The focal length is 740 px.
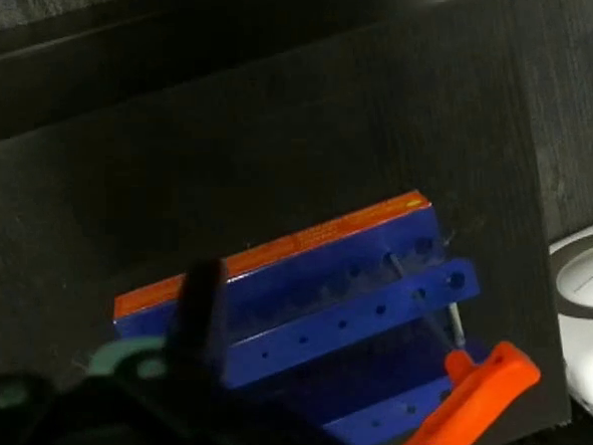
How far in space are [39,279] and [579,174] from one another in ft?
4.259

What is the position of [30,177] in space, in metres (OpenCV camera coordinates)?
(-0.139, -0.023, 0.389)

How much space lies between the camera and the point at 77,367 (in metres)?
0.418

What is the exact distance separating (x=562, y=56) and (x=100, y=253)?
3.994 feet

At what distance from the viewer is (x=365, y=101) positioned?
42.3 centimetres

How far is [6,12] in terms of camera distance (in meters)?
1.199

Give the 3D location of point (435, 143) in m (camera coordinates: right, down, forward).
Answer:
(0.082, -0.046, 0.434)

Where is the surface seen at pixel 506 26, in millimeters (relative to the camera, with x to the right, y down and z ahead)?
(121, -112, 428)

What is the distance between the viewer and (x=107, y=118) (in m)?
0.393

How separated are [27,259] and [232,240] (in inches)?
4.33

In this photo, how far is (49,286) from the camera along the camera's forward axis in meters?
0.403

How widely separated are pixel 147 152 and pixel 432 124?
6.45 inches

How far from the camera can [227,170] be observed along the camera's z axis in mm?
411

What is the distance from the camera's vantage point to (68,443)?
0.107 meters

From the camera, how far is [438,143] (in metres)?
0.434

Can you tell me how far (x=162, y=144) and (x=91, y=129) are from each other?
3.7 centimetres

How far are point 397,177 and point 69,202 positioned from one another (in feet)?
0.604

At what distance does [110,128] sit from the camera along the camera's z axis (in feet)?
1.292
